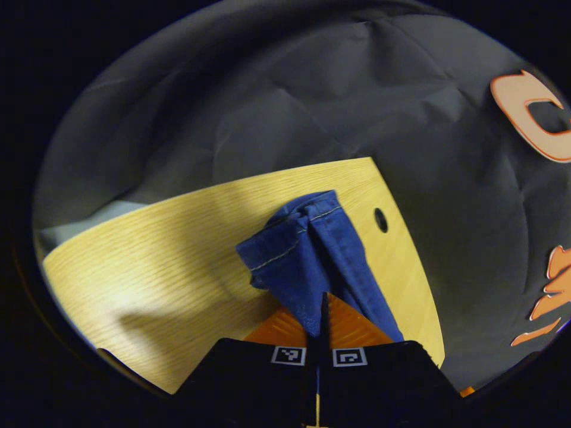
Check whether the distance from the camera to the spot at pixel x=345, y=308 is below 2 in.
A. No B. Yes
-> A.
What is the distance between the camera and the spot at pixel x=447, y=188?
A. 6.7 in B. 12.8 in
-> B.
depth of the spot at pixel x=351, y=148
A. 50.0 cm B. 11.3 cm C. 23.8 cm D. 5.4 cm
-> A.
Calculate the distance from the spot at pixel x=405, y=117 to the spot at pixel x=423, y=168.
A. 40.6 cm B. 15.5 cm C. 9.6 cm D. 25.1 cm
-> B.
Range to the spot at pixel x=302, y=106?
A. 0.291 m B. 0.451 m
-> B.
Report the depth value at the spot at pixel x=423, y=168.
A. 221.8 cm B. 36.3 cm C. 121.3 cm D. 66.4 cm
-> B.
